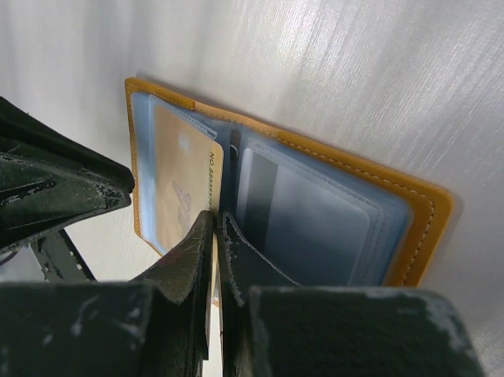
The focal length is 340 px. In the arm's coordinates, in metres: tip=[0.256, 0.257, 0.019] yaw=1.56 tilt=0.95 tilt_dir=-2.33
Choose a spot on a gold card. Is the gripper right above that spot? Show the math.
Gold card: pixel (187, 155)
Spot straight below the gripper: (231, 211)
Error right in the picture ~ -0.013 m
Error up in the picture ~ 0.026 m
Picture right, in the arm's axes = (cos(yaw), sin(yaw)) = (cos(1.56), sin(1.56)) = (0.011, 1.000)
Picture up, in the arm's axes = (-sin(yaw), cos(yaw)) = (-1.000, 0.011)
Move = error right * picture right + error up * picture up = -0.013 * (0.011, 1.000) + 0.026 * (-1.000, 0.011) = (-0.026, -0.013) m
Target = tip + move = (0.256, 0.257) + (-0.026, -0.013) = (0.230, 0.244) m
Length of the move = sqrt((-0.026)**2 + (-0.013)**2) = 0.029 m
Lined up (within 0.02 m)? 0.029 >= 0.02, so no
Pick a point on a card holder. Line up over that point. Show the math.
Card holder: pixel (340, 220)
Spot straight below the gripper: (231, 211)
Error right in the picture ~ 0.058 m
Error up in the picture ~ 0.020 m (measured parallel to the ground, though from here the point appears below the landing spot)
Picture right, in the arm's axes = (cos(yaw), sin(yaw)) = (cos(1.56), sin(1.56)) = (0.011, 1.000)
Picture up, in the arm's axes = (-sin(yaw), cos(yaw)) = (-1.000, 0.011)
Move = error right * picture right + error up * picture up = 0.058 * (0.011, 1.000) + 0.020 * (-1.000, 0.011) = (-0.019, 0.058) m
Target = tip + move = (0.256, 0.257) + (-0.019, 0.058) = (0.237, 0.315) m
Length of the move = sqrt((-0.019)**2 + 0.058**2) = 0.061 m
Already lined up (within 0.02 m)? 0.061 >= 0.02, so no
